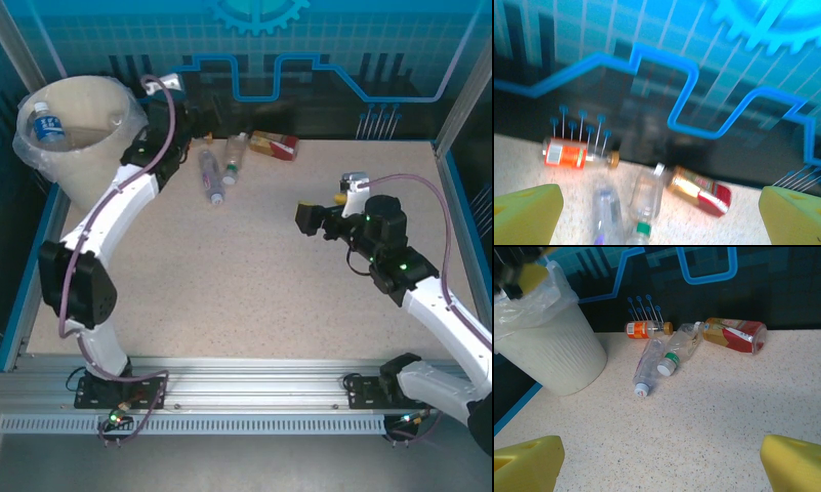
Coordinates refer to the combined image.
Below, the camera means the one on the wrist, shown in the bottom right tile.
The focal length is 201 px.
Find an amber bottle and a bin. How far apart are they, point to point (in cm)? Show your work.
Amber bottle: at (734, 335), depth ≈ 45.2 cm
Bin: at (555, 356), depth ≈ 51.3 cm
Difference across the image ≈ 43.8 cm
Depth difference = 51.3 - 45.2 = 6.1 cm
Distance = √(difference across the image² + depth difference²) = √(43.8² + 6.1²) = 44.2 cm
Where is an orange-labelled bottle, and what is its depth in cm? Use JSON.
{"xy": [646, 328], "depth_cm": 63.6}
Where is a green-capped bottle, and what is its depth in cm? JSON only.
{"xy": [682, 346], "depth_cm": 51.2}
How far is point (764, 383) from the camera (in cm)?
40.5
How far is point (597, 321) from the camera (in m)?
0.793
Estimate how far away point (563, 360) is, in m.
0.528
